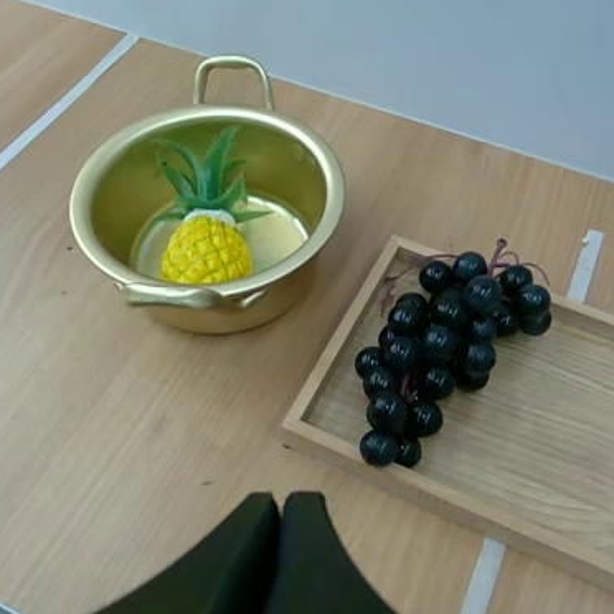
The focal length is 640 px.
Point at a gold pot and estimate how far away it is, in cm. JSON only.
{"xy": [294, 175], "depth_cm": 45.0}
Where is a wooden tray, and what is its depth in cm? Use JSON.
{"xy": [613, 454], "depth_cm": 37.1}
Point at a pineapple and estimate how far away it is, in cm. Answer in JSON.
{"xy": [207, 253], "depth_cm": 38.1}
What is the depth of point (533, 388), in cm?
39.4
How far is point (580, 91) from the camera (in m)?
0.461
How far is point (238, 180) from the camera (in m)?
0.408
